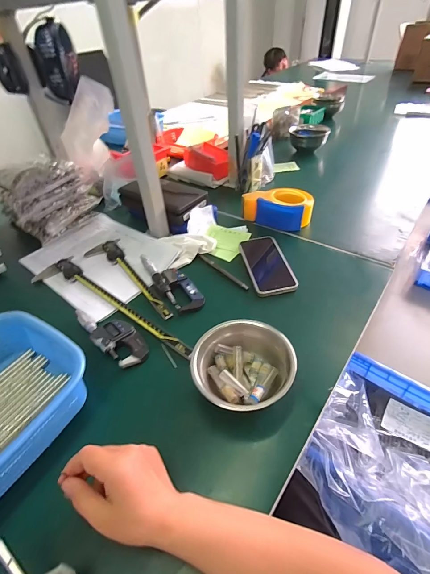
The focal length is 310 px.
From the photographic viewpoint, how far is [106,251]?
0.647m

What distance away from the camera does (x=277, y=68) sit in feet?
7.071

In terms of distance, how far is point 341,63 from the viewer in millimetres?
1751

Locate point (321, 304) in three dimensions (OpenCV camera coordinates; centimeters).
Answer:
(17.7, 2.8, 50.6)

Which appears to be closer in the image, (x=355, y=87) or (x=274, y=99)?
(x=274, y=99)

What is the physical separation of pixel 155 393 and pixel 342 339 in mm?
283

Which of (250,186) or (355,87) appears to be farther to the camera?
(355,87)

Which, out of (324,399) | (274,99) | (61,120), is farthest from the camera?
(274,99)

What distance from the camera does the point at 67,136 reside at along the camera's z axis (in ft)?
2.378

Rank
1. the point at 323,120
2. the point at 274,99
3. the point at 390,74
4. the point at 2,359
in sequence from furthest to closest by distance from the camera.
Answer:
the point at 390,74 → the point at 274,99 → the point at 323,120 → the point at 2,359

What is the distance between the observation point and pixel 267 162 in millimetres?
855

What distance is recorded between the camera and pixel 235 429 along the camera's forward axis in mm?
385

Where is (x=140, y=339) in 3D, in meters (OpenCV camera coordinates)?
(-0.115, 0.081, 0.470)

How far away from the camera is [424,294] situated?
4.947 ft

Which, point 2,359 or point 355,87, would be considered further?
point 355,87

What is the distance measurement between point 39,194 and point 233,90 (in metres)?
0.475

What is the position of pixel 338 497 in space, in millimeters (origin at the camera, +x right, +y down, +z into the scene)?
(203, 347, 504)

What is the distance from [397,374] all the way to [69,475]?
0.735 metres

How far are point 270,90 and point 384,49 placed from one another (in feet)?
2.420

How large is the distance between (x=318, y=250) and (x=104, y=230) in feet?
1.563

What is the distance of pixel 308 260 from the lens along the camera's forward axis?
583mm

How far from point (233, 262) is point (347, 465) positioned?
46.2 centimetres

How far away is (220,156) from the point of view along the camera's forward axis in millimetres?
903
